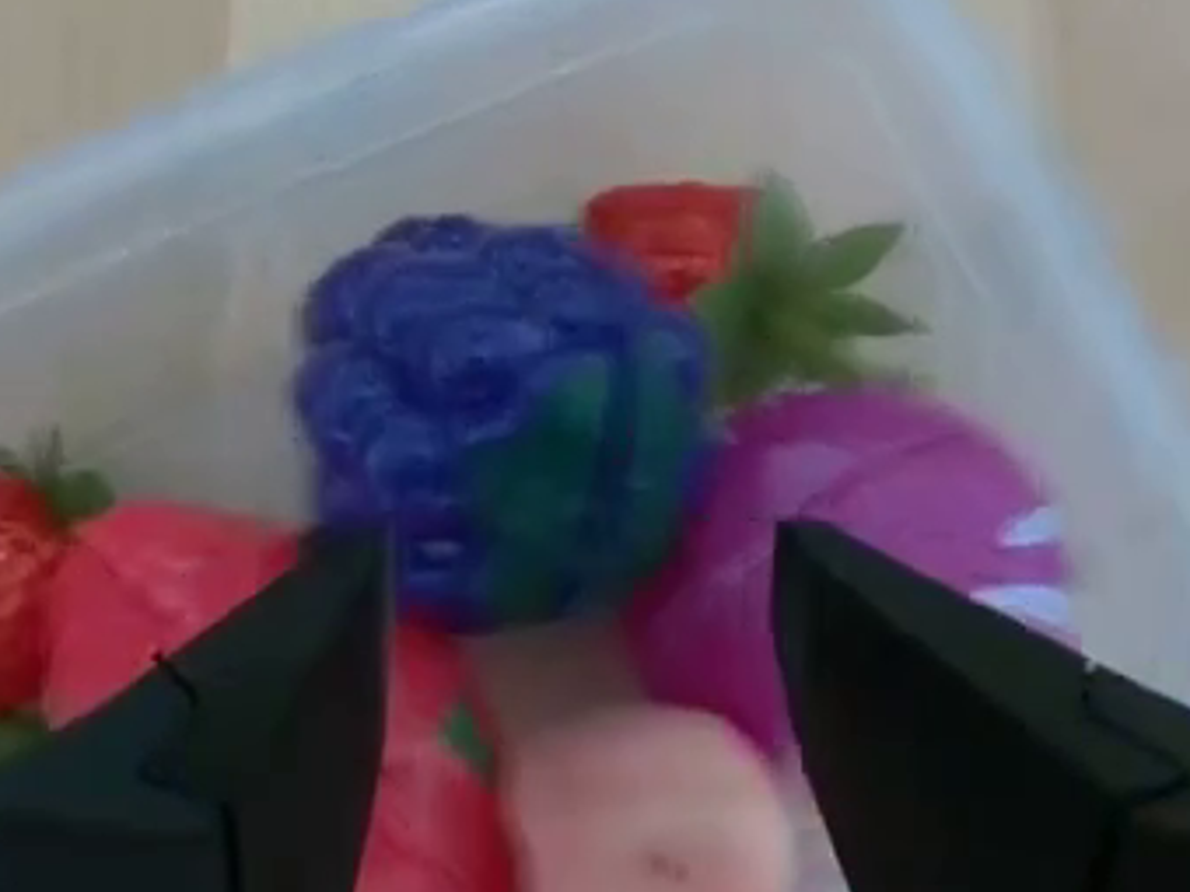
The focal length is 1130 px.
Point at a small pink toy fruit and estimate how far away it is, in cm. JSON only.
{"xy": [649, 823], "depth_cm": 12.2}
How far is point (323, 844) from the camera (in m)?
0.078
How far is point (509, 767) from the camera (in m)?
0.131
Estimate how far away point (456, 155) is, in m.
0.187
